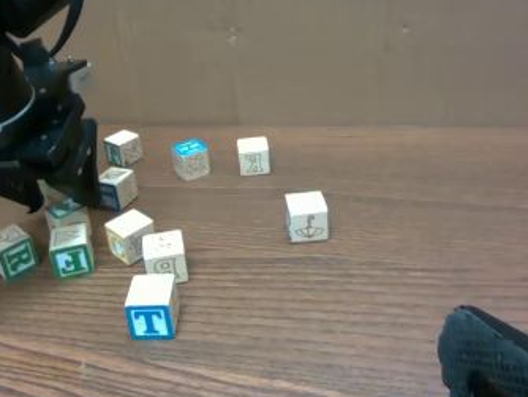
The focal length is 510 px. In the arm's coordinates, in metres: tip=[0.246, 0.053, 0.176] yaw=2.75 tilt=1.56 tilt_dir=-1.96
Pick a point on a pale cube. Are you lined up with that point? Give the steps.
Pale cube: at (304, 204)
Where the gripper would land if lowered vertically: below the picture
Gap right in the picture ≈ 0.067 m
Gap up in the picture ≈ 0.280 m
Picture right, in the arm's axes = (cos(yaw), sin(yaw)) = (cos(2.75), sin(2.75)) = (-0.924, 0.382)
Picture up, in the arm's axes = (-sin(yaw), cos(yaw)) = (-0.382, -0.924)
Move = gap right × picture right + gap up × picture up = 0.067 × (-0.924, 0.382) + 0.280 × (-0.382, -0.924) = (-0.169, -0.233) m
New position = tip + move = (0.246, 0.053) + (-0.169, -0.233) = (0.077, -0.180) m
Length of the move = √((-0.169)² + (-0.233)²) = 0.288 m
Lined up (within 0.02 m)? 0.288 ≥ 0.02, so no
